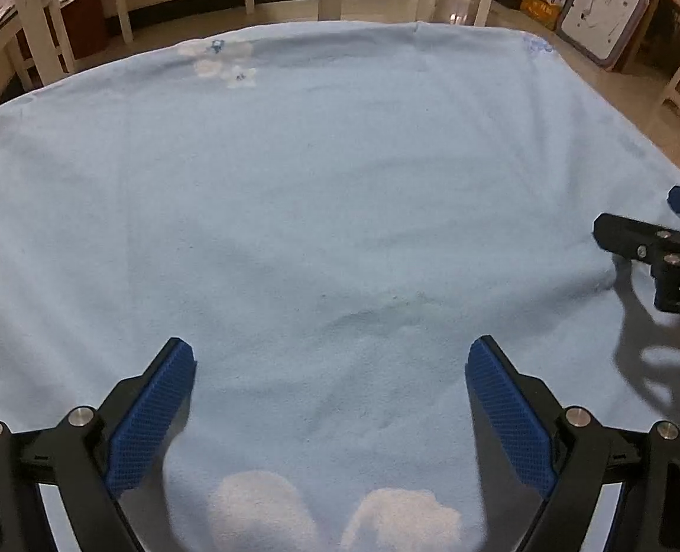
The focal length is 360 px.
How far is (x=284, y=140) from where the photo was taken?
179mm

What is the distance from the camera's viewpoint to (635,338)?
132mm

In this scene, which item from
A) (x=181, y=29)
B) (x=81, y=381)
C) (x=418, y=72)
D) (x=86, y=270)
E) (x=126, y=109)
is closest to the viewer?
(x=81, y=381)

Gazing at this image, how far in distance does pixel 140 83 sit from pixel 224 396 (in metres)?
0.197

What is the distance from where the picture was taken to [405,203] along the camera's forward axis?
16.4 cm

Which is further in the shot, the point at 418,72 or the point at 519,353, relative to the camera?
the point at 418,72

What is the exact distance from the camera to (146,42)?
117.5 cm

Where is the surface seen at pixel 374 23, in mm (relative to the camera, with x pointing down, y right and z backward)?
(-195, 28, -234)

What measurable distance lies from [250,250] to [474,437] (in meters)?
0.111

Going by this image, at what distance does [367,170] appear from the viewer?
6.82 inches

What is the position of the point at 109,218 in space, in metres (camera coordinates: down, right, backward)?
(-0.025, -0.109, -0.146)

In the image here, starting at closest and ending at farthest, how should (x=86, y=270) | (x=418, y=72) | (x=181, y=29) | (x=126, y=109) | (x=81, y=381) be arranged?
(x=81, y=381) → (x=86, y=270) → (x=126, y=109) → (x=418, y=72) → (x=181, y=29)

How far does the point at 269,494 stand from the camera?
9.9cm

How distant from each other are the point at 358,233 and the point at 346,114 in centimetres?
8.5

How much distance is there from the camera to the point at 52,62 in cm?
44.9

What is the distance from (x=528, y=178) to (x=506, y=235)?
5.0cm

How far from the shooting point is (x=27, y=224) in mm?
136

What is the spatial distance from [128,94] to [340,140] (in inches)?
5.57

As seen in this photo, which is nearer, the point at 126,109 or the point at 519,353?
the point at 519,353

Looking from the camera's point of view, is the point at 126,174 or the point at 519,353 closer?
the point at 519,353

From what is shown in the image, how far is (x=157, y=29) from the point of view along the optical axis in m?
1.244

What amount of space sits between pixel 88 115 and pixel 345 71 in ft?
0.567

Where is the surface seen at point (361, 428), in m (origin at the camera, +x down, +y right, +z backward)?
(0.051, 0.007, -0.113)
